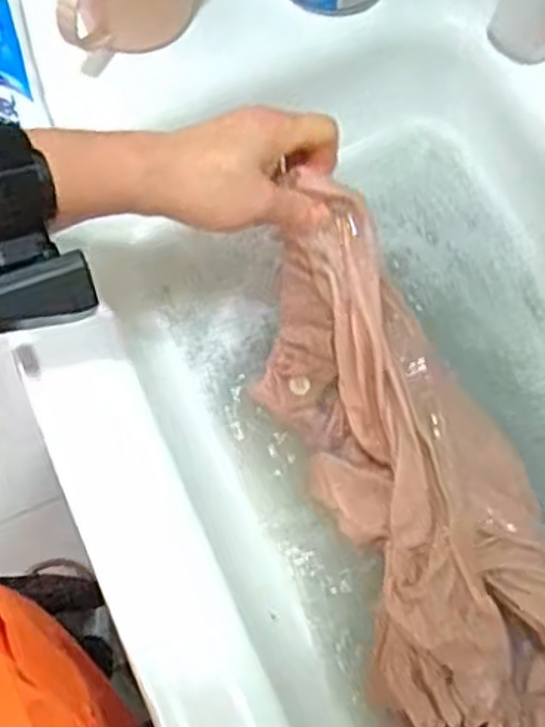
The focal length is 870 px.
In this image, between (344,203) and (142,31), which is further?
(142,31)

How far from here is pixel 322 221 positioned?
522 mm

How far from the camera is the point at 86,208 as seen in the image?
1.461 feet

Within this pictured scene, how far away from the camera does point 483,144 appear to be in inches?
25.40

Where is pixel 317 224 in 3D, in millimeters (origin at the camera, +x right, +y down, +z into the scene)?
(25, -82, 517)

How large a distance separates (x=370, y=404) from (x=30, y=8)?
38.6 centimetres

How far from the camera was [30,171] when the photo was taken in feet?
1.32

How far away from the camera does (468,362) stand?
650 millimetres

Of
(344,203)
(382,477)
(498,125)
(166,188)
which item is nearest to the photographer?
(166,188)

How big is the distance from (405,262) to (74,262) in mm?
307

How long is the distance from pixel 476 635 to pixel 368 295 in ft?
0.70

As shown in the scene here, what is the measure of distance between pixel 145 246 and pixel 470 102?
25.4 cm

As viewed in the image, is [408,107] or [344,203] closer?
[344,203]

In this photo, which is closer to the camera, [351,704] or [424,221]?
[351,704]

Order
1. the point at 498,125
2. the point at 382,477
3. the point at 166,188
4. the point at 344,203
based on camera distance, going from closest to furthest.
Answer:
the point at 166,188 < the point at 344,203 < the point at 382,477 < the point at 498,125

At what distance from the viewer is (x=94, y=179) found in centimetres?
43.4

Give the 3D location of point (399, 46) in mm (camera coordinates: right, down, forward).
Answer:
(90, -229, 643)

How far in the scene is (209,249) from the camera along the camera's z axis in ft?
2.08

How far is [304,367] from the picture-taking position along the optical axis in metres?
0.59

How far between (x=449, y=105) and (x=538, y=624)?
1.183ft

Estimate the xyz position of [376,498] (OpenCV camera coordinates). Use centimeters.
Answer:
(6.5, 8.6, 56.6)

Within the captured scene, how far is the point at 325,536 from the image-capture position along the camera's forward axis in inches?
23.31

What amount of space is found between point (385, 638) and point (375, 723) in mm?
54
